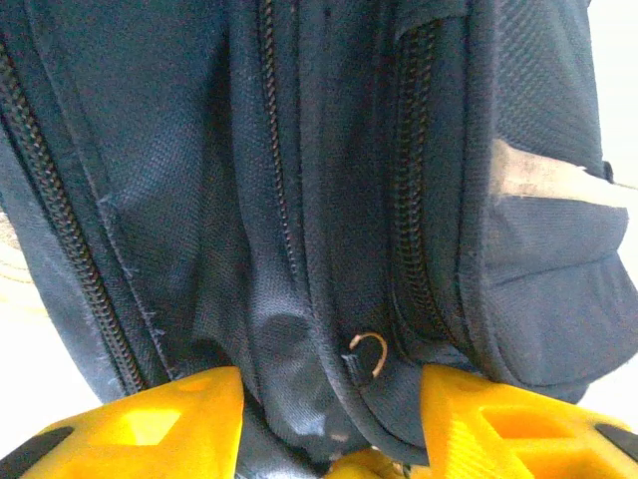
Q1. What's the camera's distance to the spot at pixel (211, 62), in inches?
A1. I'd say 3.3 inches.

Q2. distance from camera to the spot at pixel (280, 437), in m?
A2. About 0.110 meters.

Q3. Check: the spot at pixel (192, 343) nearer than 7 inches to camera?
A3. Yes.

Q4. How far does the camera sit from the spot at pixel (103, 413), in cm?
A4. It's 6.8 centimeters away.

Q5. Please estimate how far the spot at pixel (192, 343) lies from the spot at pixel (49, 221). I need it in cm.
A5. I'd say 4.4 centimeters.

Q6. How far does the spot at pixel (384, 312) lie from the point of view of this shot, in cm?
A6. I'd estimate 9.4 centimeters.

